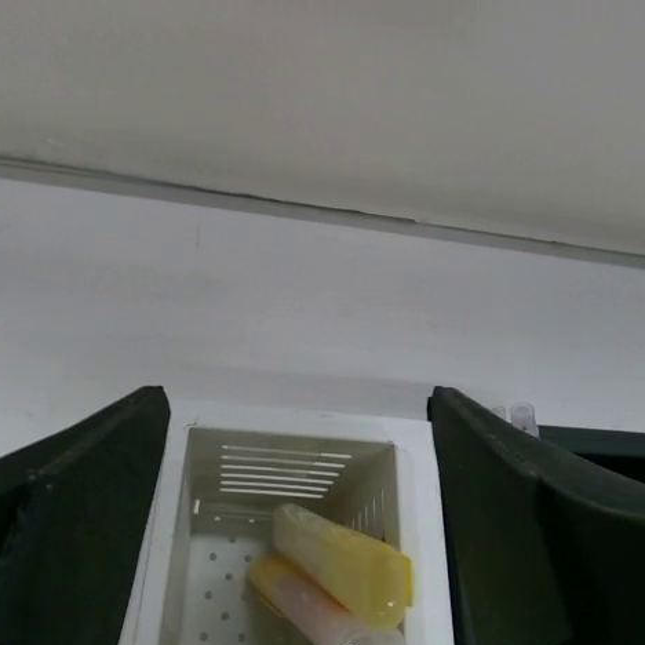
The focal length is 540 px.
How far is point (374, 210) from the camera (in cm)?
44.5
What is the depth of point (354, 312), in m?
0.38
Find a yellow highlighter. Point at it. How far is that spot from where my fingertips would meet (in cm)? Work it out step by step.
Where the fingertips would meet: at (298, 397), depth ≈ 14.9 cm
Yellow highlighter: at (365, 575), depth ≈ 16.3 cm
Ahead = object depth − fingertip depth = 16.3 − 14.9 = 1.4 cm
Right of the fingertips ≈ 2.0 cm
Down from the fingertips ≈ 5.6 cm
Straight-line distance = √(ahead² + right² + down²) = √(1.4² + 2.0² + 5.6²) = 6.1 cm
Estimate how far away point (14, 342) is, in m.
0.33
